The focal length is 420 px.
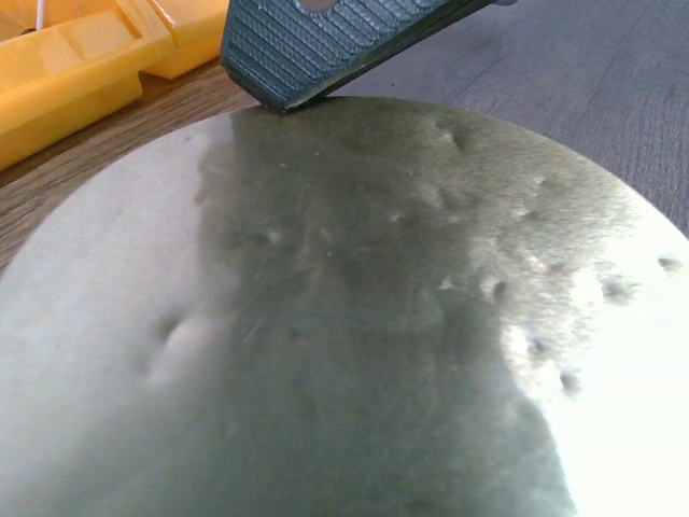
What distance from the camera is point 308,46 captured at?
7.3 centimetres

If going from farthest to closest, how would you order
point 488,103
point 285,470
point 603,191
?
point 488,103, point 603,191, point 285,470

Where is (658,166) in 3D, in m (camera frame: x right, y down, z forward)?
(0.114, -0.035, 0.154)

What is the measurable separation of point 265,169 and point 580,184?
1.98 inches

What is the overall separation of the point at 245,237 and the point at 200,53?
0.204 meters

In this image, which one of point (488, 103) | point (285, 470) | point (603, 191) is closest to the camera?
point (285, 470)

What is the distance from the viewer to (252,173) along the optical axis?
0.224 feet

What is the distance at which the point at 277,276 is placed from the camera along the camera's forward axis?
57 mm

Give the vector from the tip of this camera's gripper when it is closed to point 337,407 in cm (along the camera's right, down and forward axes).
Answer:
(-0.2, -1.8, -4.7)

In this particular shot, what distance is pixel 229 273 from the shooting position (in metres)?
0.057

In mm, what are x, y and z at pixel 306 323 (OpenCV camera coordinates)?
(-5, 8, 53)

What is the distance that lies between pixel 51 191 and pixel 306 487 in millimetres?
153

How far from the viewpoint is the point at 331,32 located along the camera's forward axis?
2.81 inches

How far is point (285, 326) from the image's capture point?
0.053 meters

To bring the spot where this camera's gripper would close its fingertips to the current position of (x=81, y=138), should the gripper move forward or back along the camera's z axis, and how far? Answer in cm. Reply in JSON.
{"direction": "forward", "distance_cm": 8.0}

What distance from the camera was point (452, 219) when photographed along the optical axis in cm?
6.2

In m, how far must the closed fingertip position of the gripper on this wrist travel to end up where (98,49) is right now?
0.179

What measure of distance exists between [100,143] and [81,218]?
0.434 feet

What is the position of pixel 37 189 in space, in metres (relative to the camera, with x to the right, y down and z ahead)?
(-0.111, -0.026, 0.148)

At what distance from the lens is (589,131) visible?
170 mm

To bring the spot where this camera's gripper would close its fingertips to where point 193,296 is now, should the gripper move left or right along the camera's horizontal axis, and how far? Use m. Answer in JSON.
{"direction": "left", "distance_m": 0.021}

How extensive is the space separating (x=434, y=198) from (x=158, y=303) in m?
0.042

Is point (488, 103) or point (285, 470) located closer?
point (285, 470)

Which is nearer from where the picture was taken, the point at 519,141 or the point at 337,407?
the point at 337,407

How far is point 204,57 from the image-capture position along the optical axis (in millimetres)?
224

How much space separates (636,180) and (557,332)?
0.427 ft

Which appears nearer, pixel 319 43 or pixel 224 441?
pixel 224 441
